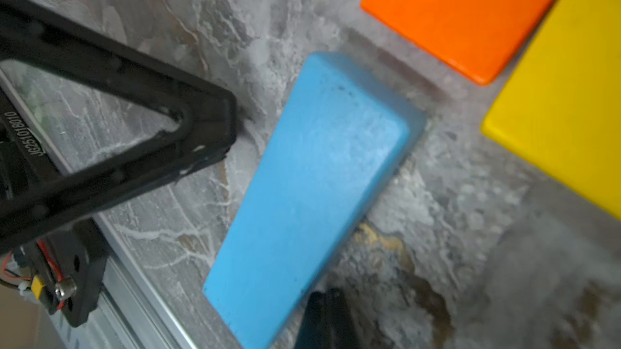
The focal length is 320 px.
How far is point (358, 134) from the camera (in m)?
0.07
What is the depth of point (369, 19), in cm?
7.8
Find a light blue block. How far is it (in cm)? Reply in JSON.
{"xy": [348, 129], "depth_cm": 6.8}
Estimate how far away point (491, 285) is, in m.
0.07
